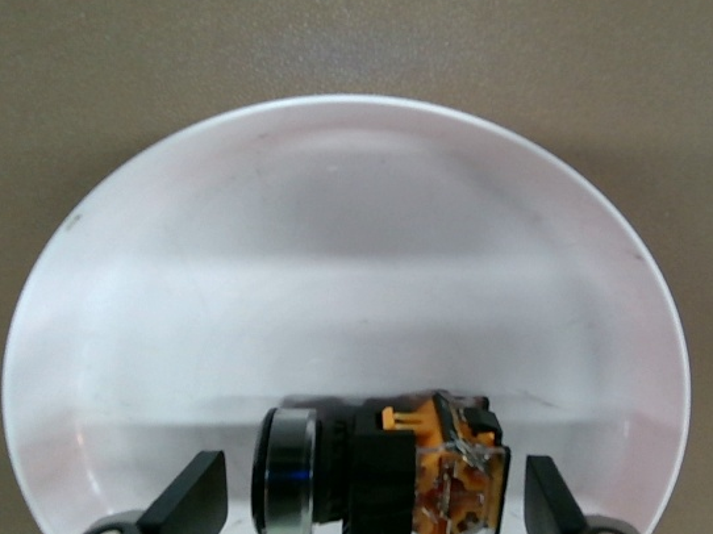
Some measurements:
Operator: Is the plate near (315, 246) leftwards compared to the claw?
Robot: yes
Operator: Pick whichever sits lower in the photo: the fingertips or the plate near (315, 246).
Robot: the fingertips
